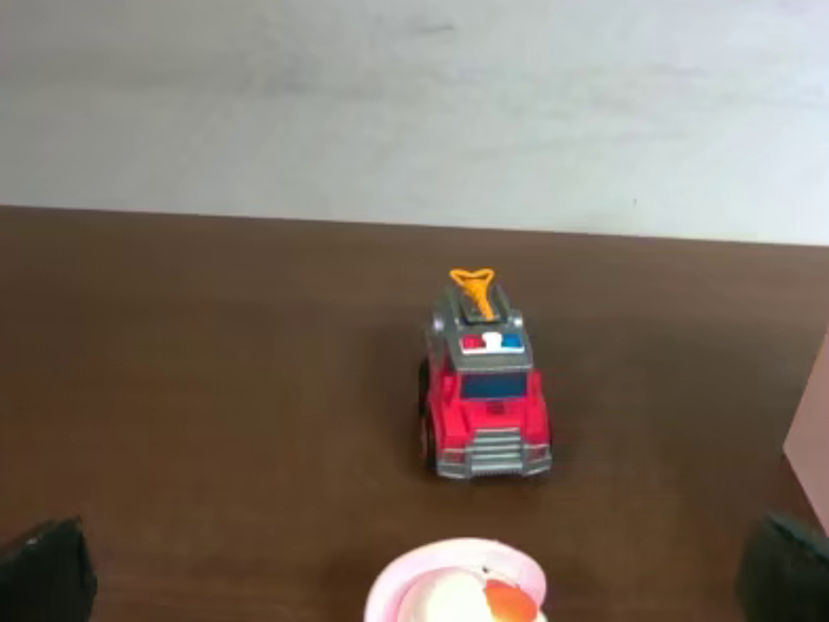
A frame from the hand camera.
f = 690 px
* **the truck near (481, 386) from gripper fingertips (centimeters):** 23.7
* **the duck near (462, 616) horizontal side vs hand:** right
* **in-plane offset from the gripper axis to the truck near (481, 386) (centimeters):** right by 2.9 / down by 10.6
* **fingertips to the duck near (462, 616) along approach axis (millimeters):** 89
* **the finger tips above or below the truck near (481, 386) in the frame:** below
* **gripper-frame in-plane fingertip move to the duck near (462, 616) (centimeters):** right by 1.4 / down by 11.9
